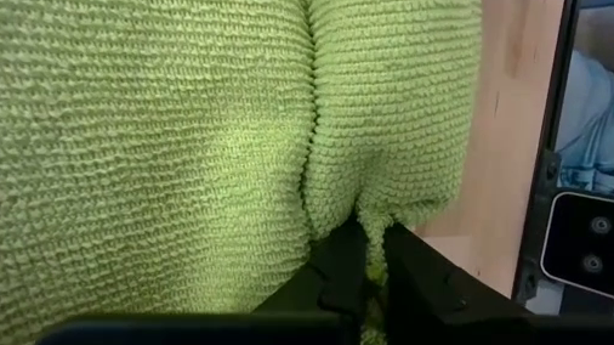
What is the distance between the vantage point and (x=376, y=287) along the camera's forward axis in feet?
0.298

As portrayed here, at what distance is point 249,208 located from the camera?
93mm

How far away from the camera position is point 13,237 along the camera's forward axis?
0.259 feet

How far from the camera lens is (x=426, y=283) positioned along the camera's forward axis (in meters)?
0.067

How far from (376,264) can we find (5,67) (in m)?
0.083

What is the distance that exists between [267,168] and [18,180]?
0.048 m

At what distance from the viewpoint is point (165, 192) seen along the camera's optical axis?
9.1 cm

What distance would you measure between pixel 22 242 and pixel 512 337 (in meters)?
0.086

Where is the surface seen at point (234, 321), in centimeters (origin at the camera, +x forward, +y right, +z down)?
(3.6, -0.6, 1.3)

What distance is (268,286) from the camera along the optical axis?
93mm

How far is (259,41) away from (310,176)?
0.109ft

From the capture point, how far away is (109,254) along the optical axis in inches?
3.47

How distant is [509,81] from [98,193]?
143mm

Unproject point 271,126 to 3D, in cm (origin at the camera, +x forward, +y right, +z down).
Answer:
(9.5, -0.8, -1.1)

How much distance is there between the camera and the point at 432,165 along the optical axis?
9.3 cm

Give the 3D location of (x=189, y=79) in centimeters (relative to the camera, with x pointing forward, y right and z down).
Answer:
(8.8, -2.5, -2.0)

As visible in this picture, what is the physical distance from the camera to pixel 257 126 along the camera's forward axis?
94mm

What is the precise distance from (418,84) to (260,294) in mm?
62
